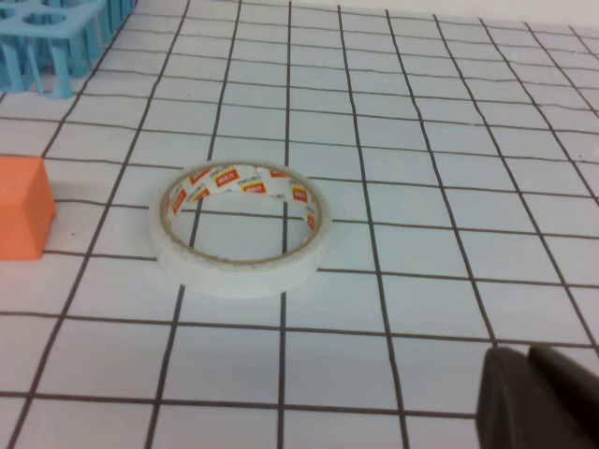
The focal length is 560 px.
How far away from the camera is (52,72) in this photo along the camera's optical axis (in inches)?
16.53

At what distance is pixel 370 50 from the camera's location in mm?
519

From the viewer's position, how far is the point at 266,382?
242 millimetres

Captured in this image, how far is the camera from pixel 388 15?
591mm

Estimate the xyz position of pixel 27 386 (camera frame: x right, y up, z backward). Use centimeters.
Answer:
(-10.5, -6.2, -22.7)

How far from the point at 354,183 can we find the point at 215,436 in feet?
0.621

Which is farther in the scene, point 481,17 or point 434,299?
point 481,17

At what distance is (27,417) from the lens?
0.217 m

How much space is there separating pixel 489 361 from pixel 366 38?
47.9cm

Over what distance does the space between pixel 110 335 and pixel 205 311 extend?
0.043 meters

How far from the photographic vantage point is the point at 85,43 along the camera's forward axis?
42.7 centimetres

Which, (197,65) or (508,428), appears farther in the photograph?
(197,65)

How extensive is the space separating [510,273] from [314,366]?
130 mm

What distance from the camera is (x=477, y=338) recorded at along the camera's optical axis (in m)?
0.273

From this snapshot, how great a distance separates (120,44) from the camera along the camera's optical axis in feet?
1.550

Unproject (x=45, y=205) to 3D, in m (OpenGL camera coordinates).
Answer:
(-0.125, 0.013, -0.288)

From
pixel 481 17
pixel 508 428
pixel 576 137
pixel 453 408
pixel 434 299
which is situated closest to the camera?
pixel 508 428

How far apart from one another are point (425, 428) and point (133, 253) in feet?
0.537

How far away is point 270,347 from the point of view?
0.256 metres

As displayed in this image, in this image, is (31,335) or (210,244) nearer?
(31,335)

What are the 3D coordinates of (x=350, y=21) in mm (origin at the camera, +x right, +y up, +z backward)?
(58, 208, -566)

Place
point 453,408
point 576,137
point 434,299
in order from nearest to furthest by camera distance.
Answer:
1. point 453,408
2. point 434,299
3. point 576,137

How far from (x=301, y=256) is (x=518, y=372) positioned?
18.3cm
